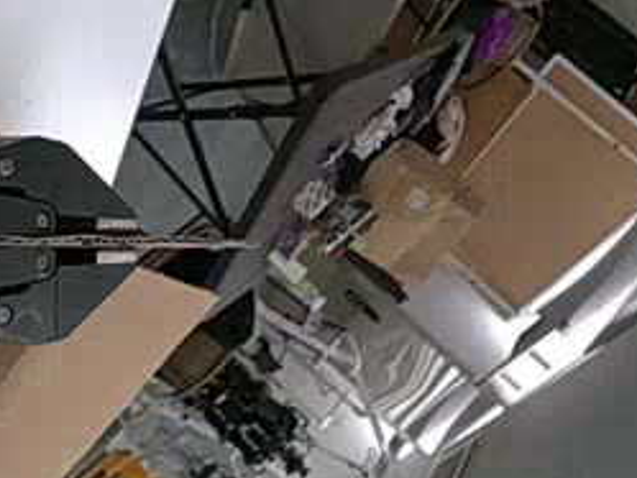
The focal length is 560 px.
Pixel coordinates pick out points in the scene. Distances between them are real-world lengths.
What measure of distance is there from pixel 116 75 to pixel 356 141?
35.93 inches

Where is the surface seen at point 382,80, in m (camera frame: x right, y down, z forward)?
(0.128, -0.315, 1.094)

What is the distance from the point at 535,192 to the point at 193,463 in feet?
9.739

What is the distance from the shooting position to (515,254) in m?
3.325

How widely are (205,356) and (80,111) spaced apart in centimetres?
191.8

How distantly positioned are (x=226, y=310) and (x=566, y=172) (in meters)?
2.045

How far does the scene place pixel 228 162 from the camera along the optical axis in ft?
9.612

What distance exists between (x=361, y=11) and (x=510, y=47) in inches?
64.82

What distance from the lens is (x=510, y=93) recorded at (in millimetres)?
2920

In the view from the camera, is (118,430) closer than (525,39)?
No

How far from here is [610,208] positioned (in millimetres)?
2893

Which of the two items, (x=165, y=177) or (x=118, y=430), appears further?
(x=118, y=430)

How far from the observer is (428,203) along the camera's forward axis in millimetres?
1573

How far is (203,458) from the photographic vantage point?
162.95 inches

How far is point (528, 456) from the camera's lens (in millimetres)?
4037

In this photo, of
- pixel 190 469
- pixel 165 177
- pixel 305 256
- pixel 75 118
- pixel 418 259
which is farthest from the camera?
pixel 305 256

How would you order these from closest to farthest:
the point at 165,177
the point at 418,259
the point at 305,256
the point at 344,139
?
the point at 344,139 < the point at 418,259 < the point at 165,177 < the point at 305,256

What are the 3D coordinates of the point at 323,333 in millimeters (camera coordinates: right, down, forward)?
(38, 610, 3573)

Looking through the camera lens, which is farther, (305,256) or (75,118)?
(305,256)

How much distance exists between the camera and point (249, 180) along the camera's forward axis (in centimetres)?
325.5

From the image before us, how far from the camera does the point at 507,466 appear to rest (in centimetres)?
422.5

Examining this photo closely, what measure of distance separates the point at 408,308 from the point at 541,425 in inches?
55.26

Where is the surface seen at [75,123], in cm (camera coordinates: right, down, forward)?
(-15.2, -7.3, 35.9)
